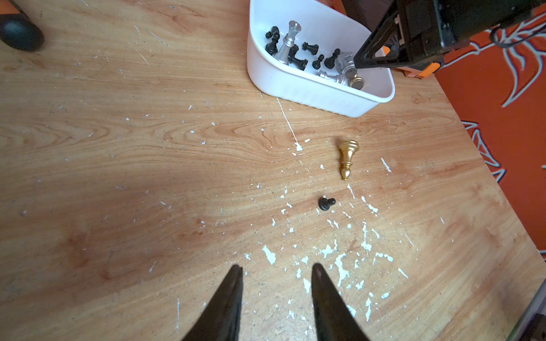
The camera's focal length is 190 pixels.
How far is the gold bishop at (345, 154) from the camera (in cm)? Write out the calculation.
Physical size ≈ 4.6 cm
Edge pixels: (340, 171), (350, 140)
Size in the image = √((350 - 340)² + (171 - 140)²) = 33 px
Depth = focal length · physical size / size in the image = 190 · 4.6 / 33 = 26.5 cm
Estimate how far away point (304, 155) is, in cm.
27.6
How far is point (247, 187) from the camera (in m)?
0.23
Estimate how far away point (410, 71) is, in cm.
47.1
